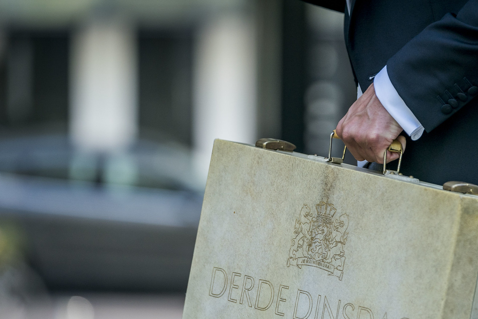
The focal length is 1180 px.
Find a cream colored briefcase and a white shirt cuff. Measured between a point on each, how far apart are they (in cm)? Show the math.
Cream colored briefcase: at (345, 300), depth ≈ 137.8 cm
White shirt cuff: at (397, 105), depth ≈ 141.5 cm
Offset across the image ≈ 24.0 cm
Depth offset = 141.5 - 137.8 = 3.7 cm
Total distance = sqrt(offset across the image^2 + depth offset^2) = sqrt(24.0^2 + 3.7^2) = 24.3 cm
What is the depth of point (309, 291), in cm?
140.6
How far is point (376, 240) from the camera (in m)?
1.36
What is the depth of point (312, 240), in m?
1.41
